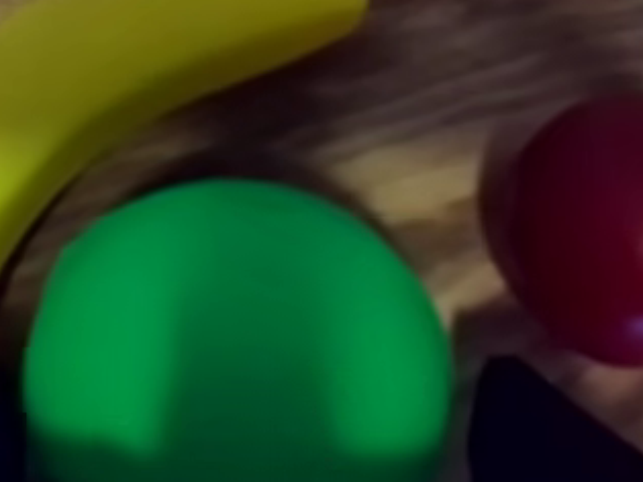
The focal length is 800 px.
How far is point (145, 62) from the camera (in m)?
0.12
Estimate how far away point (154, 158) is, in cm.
15.0
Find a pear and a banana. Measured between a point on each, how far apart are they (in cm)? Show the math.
Pear: at (235, 344), depth ~ 10.1 cm
Banana: at (19, 152), depth ~ 12.1 cm
Difference across the image ~ 4.4 cm
Depth difference = 12.1 - 10.1 = 2.0 cm
Total distance = sqrt(difference across the image**2 + depth difference**2) = sqrt(4.4**2 + 2.0**2) = 4.8 cm
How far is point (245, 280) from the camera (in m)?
0.10
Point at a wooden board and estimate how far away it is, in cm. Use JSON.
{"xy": [427, 52], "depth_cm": 15.1}
